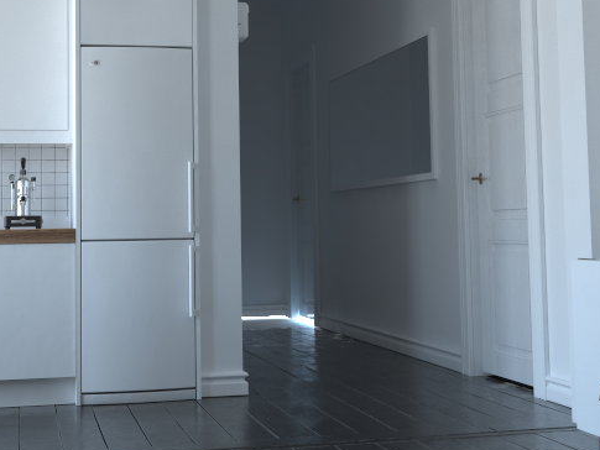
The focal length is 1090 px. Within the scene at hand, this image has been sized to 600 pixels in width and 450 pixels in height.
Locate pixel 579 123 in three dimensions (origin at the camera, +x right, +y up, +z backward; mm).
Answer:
(1195, 439, -4674)

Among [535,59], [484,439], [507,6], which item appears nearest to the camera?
[484,439]

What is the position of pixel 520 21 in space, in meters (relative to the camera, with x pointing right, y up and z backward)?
(1.17, 1.08, -5.76)

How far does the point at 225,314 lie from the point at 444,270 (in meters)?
1.63

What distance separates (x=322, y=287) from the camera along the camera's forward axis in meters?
9.43

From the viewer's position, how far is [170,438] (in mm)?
4600

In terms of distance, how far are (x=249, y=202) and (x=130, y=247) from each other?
519 centimetres

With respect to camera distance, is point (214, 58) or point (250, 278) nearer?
point (214, 58)

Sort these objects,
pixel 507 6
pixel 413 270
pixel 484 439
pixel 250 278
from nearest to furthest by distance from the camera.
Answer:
pixel 484 439 → pixel 507 6 → pixel 413 270 → pixel 250 278

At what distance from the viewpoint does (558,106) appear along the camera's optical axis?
526 cm

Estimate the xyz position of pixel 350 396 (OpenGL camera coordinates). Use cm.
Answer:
(26, -87, -565)

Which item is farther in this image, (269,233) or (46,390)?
(269,233)

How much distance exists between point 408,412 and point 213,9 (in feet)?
7.54

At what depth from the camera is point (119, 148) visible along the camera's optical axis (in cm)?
549

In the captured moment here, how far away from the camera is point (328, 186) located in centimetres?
908

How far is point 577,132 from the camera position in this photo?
15.4 ft

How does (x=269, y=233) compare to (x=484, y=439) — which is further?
(x=269, y=233)

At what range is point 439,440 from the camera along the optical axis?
4485mm

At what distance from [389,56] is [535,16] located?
2.19 metres

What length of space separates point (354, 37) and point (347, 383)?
3268 mm

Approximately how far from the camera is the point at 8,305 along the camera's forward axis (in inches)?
212

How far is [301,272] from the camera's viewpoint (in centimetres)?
1033

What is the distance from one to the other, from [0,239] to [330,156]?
161 inches
